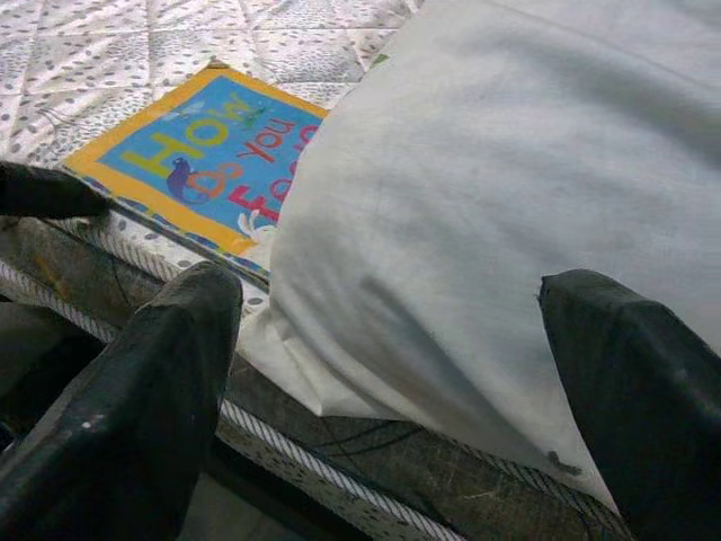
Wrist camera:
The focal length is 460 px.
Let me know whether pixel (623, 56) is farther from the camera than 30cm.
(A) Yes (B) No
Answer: (B) No
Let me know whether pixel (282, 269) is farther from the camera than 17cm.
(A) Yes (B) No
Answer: (A) Yes
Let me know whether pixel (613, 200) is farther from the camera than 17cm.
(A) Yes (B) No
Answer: (B) No
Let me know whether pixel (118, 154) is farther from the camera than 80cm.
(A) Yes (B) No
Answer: (B) No
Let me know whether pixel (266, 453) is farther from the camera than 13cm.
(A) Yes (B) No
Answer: (A) Yes
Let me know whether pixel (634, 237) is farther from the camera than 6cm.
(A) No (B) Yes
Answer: (B) Yes
